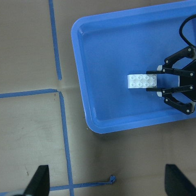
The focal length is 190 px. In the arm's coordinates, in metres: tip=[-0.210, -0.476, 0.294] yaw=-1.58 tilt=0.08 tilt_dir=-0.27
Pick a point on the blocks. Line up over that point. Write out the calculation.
Blocks: pixel (139, 81)
Where the gripper would land: (96, 118)
Offset right in the image ~ 0.101 m
Offset up in the image ~ 0.088 m
Image right, in the arm's axes = (cos(yaw), sin(yaw)) = (cos(-1.58), sin(-1.58)) = (-0.009, -1.000)
Image up, in the arm's axes = (-sin(yaw), cos(yaw)) = (1.000, -0.009)
Move = offset right * image right + offset up * image up = 0.101 * (-0.009, -1.000) + 0.088 * (1.000, -0.009) = (0.087, -0.102) m
Goal = tip + move = (-0.210, -0.476) + (0.087, -0.102) = (-0.123, -0.578) m
Length of the move = sqrt(0.087**2 + (-0.102)**2) = 0.134 m
Lined up already (within 0.02 m)? 0.134 >= 0.02, so no
